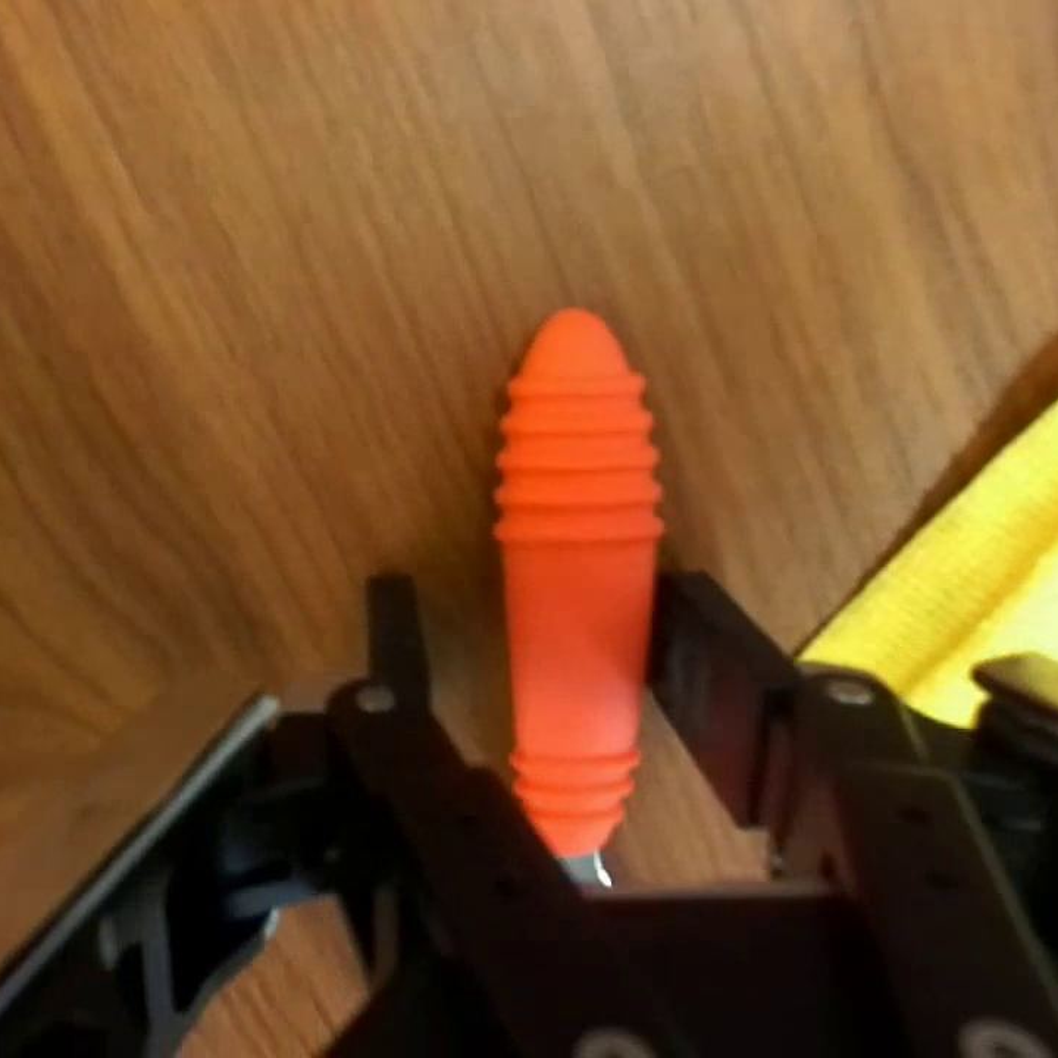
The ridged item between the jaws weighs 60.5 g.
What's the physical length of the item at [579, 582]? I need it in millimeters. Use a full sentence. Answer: End to end, the item at [579, 582] spans about 83 mm.
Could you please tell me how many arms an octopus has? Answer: An octopus has eight arms.
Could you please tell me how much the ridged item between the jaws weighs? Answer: 60.5 g
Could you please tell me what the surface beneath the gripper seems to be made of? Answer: It seems to be made of wood, or a material with a wood-grain finish.
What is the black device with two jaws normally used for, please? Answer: Gripping and picking up objects
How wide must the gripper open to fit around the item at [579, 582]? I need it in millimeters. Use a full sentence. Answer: Width-wise, the item at [579, 582] comes in at 22 mm.
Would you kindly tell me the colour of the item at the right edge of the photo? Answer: The item at the right edge is yellow.
